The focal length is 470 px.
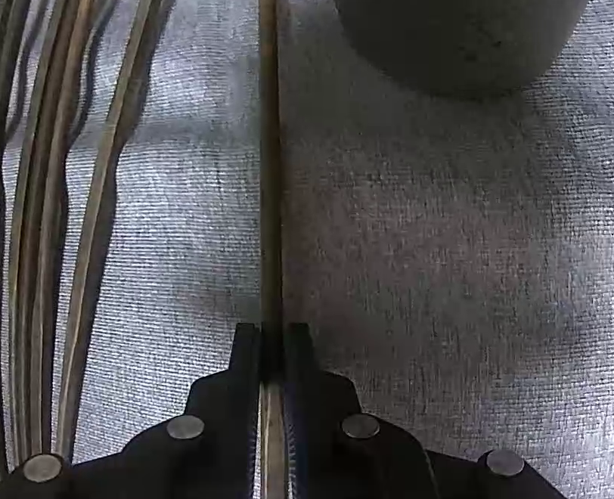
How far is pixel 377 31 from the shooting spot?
0.10 meters

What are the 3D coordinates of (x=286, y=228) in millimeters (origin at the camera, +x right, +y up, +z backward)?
(-6, 6, -131)

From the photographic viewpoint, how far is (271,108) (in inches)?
5.27

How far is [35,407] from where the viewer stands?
0.15m

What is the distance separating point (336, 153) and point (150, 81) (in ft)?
0.23

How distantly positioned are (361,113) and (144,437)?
10.0 centimetres

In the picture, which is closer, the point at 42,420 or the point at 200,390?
the point at 200,390

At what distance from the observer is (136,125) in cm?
14.5

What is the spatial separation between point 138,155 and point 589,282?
0.469 ft

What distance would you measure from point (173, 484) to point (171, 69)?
12.8cm

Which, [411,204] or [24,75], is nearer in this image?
[411,204]

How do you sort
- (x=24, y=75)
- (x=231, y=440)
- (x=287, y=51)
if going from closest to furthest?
1. (x=231, y=440)
2. (x=287, y=51)
3. (x=24, y=75)

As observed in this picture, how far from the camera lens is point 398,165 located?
0.12 metres

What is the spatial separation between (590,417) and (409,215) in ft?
0.26

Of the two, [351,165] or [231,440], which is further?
[351,165]

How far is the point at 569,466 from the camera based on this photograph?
0.355 feet

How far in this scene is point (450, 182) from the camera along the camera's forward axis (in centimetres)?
12.1

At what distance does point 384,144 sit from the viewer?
12.6 centimetres

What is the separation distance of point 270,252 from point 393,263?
3.4 centimetres

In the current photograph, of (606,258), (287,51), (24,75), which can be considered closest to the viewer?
(606,258)

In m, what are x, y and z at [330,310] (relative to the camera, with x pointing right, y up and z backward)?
(0.006, -0.017, -0.127)

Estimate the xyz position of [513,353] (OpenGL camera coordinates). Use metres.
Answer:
(0.056, -0.029, -0.115)

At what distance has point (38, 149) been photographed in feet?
0.50
